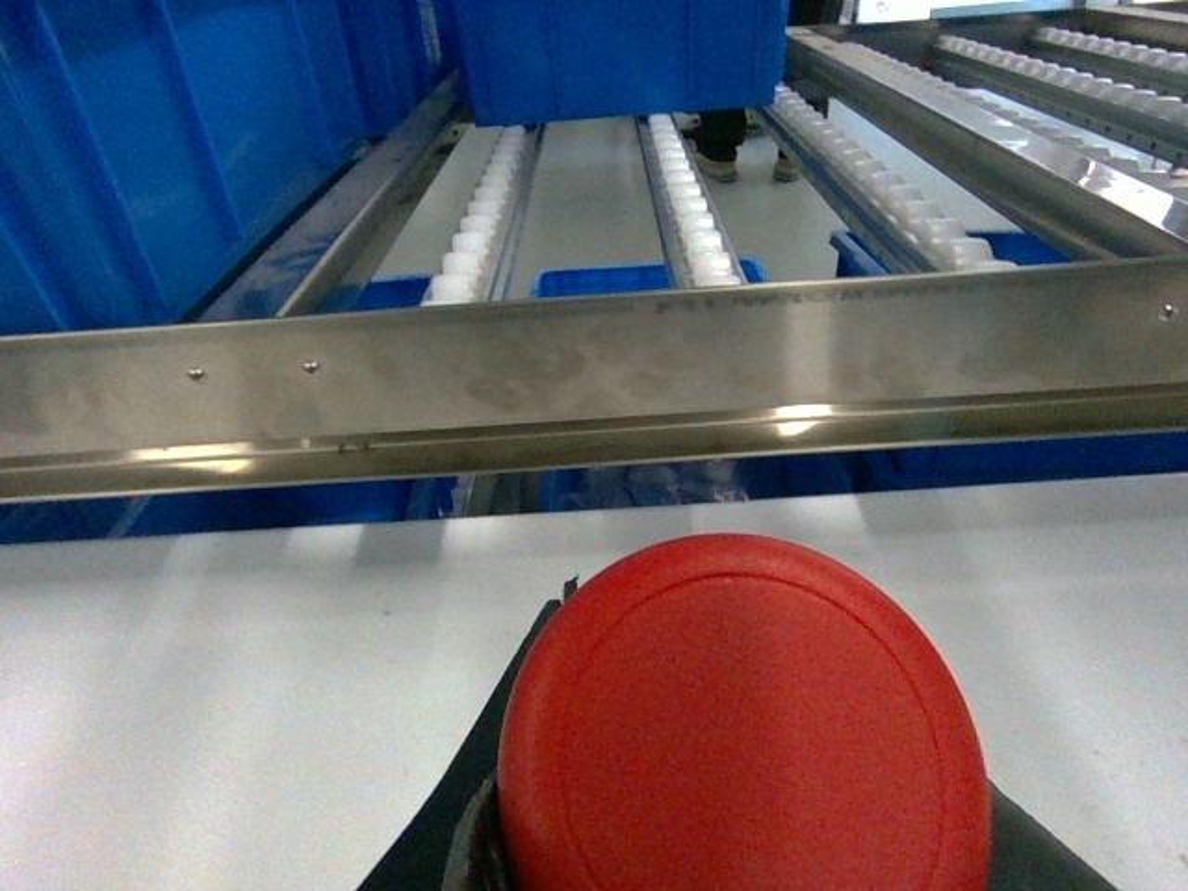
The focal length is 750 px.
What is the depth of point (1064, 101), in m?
0.831
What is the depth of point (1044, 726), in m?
0.367
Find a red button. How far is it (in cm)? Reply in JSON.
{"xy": [743, 734], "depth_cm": 6.3}
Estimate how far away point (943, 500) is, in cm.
47.6
